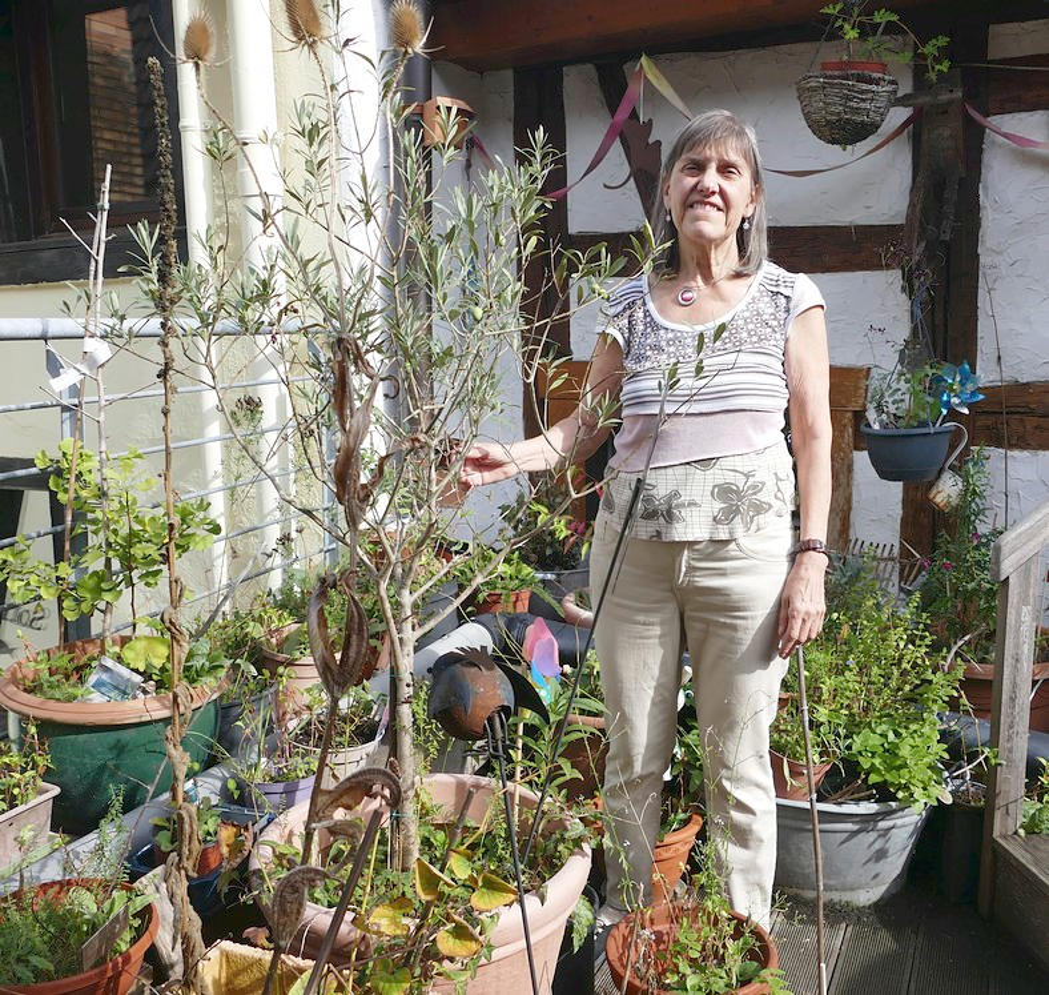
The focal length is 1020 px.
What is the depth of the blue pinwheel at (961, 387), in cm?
359.6
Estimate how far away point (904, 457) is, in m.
3.553
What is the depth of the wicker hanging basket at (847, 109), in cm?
347.7
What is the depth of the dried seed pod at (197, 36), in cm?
143.7
